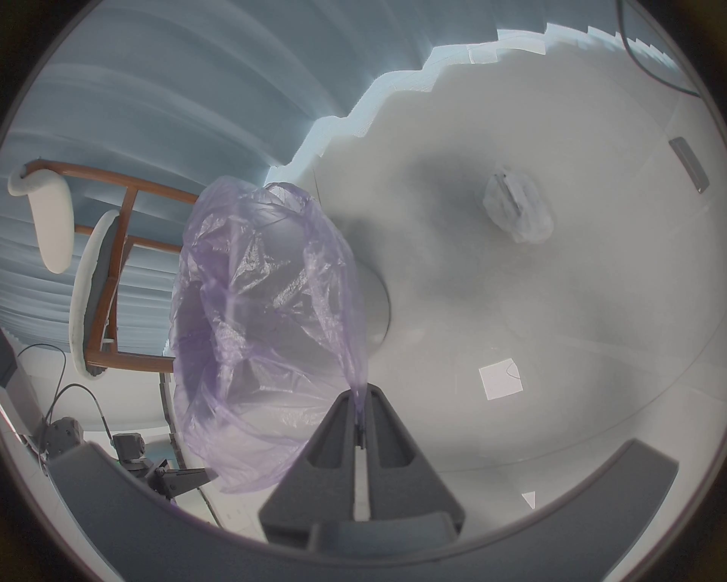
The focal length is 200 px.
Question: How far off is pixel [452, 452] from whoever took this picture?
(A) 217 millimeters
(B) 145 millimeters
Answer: (A) 217 millimeters

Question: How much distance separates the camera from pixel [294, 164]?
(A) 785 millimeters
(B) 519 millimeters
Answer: (B) 519 millimeters

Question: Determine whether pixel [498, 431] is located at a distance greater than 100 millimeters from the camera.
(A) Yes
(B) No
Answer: (A) Yes

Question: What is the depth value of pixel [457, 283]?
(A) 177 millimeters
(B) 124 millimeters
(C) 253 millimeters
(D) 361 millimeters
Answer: (C) 253 millimeters

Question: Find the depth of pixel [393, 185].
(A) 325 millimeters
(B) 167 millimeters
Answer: (A) 325 millimeters

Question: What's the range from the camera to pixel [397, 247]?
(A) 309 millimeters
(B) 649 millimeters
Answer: (A) 309 millimeters

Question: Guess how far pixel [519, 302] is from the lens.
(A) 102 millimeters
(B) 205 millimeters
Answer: (B) 205 millimeters

